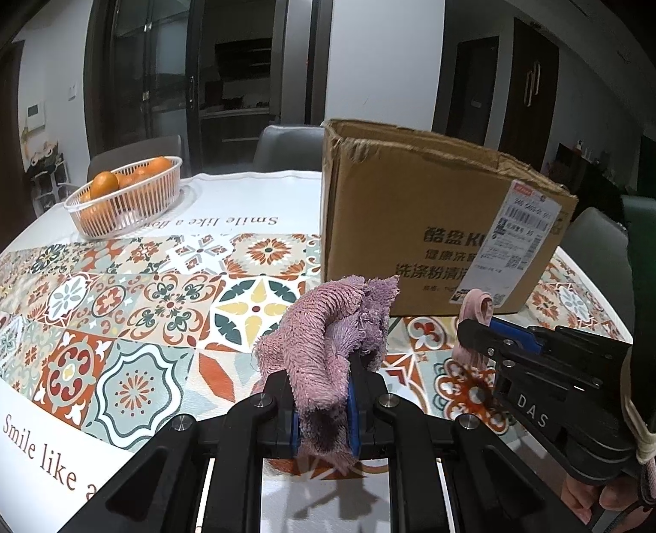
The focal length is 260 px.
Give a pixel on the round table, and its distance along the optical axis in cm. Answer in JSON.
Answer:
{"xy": [112, 292], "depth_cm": 23.2}

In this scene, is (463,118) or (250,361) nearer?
(250,361)

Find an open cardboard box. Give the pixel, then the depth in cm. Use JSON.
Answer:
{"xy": [435, 224], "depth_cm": 17.5}

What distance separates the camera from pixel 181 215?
0.389m

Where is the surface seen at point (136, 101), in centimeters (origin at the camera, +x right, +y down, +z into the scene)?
(-118.7, -106.5, 107.9)

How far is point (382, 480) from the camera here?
0.396ft

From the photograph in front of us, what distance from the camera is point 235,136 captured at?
9.300ft

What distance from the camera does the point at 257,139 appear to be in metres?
2.856

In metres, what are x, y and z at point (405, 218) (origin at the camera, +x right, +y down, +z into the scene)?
(0.053, -0.033, 0.173)

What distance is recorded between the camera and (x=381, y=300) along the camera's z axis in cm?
12.1

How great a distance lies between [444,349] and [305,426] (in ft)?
0.575

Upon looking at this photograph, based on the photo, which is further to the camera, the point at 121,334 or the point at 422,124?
the point at 422,124

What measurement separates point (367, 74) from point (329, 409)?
4.731 feet

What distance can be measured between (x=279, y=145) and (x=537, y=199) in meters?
0.579

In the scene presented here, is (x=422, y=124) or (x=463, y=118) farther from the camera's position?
(x=463, y=118)

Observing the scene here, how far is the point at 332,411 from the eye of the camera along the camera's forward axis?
0.252 feet

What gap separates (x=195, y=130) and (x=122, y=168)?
1.038 metres

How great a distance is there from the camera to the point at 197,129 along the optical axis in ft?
4.127

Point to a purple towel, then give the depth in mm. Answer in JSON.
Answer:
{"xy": [327, 335], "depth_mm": 99}

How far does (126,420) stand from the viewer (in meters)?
0.127
